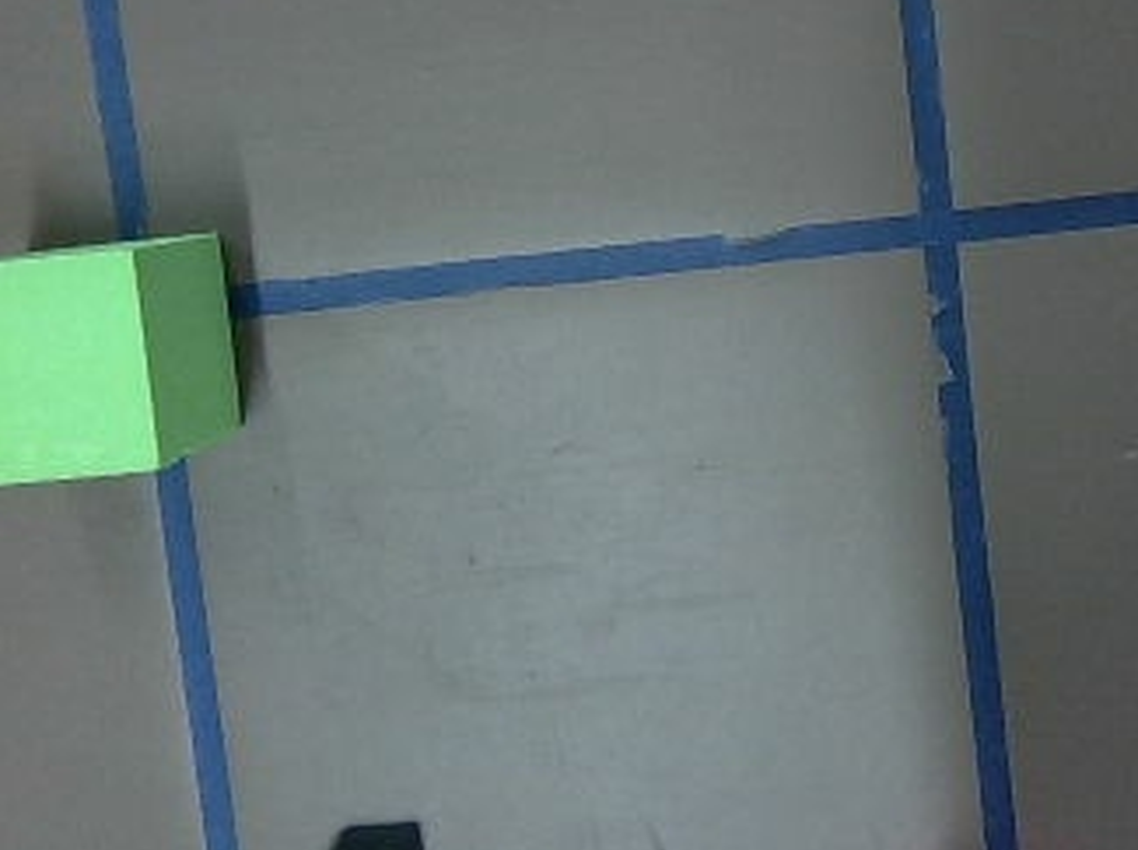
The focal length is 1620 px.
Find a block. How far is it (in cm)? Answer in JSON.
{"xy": [82, 365], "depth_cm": 42.9}
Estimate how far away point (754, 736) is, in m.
0.495
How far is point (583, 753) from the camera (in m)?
0.497
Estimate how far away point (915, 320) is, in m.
0.483
